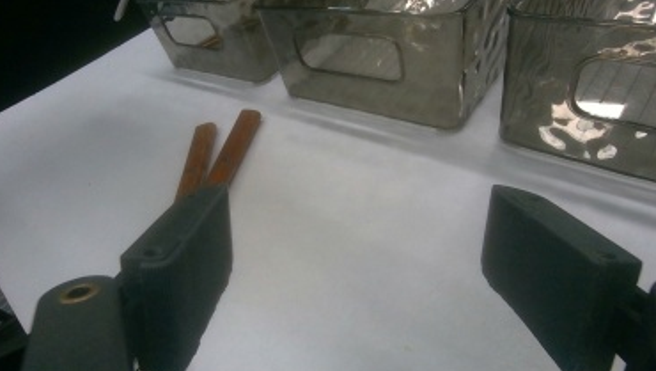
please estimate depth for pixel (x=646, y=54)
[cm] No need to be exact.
15 cm.
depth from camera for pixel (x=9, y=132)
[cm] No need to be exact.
The camera is 40 cm from pixel (x=9, y=132).
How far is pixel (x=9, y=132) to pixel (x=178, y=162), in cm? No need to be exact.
About 25 cm.
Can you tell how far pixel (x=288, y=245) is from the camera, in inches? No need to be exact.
Around 8 in.
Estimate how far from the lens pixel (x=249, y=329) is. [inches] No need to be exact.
It's about 7 in away.
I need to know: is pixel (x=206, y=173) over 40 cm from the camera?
No.
